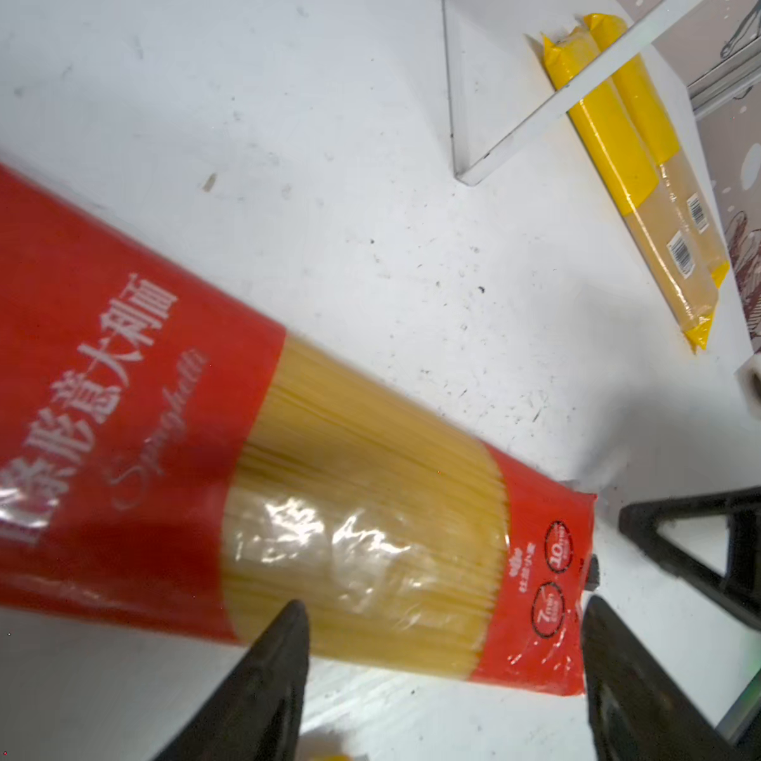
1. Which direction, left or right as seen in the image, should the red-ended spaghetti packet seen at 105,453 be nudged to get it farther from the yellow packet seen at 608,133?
left
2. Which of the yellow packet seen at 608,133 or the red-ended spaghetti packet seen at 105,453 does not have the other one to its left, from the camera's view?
the red-ended spaghetti packet
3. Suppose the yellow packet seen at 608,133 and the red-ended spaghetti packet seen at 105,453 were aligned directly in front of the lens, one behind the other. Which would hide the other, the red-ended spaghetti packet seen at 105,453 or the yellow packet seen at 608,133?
the red-ended spaghetti packet
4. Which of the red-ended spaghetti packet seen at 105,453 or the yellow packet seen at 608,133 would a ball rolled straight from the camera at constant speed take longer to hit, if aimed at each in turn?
the yellow packet
